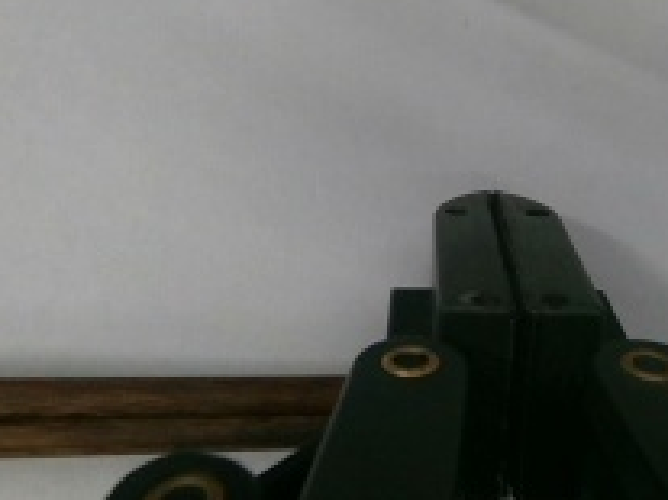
- From the camera's point of view, is pixel [321, 198] more than 200 millimeters away? Return a boolean.
= false
- what depth is pixel [279, 20] at
(Unit: mm) A rough figure will do. Just the number.
= 126
- Could you check if pixel [201, 27] is closer to the camera than 60 millimeters? Return a boolean.
= false
- What distance is pixel [395, 204] from the camera at? (Unit: mm) A rough figure will do. Just the number.
= 116
